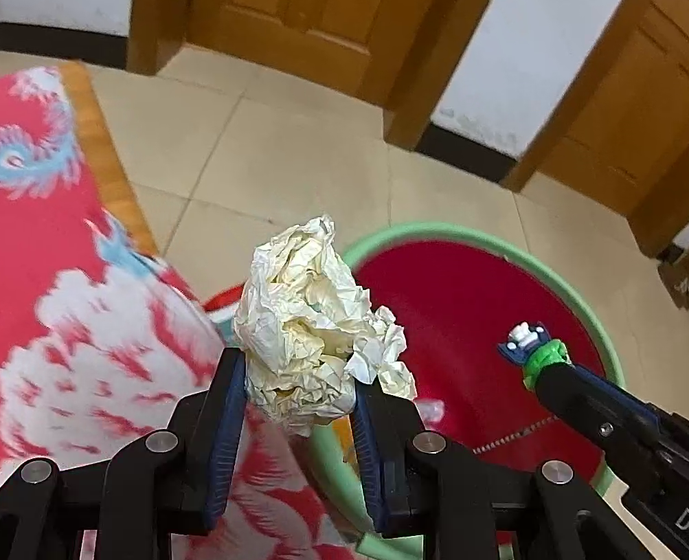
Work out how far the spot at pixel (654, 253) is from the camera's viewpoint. 159.9 centimetres
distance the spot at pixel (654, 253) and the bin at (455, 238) 187.8 centimetres
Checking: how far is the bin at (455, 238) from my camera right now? 32.6 centimetres
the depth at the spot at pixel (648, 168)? 148.3 centimetres
